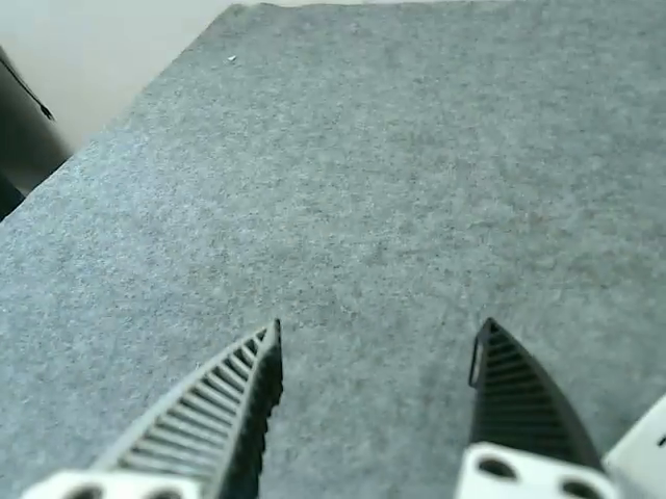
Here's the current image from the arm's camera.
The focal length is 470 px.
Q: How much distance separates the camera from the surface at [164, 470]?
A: That's 7.7 centimeters.
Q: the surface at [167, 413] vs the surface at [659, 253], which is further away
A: Looks like the surface at [659, 253].
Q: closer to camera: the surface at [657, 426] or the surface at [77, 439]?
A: The surface at [657, 426] is closer.
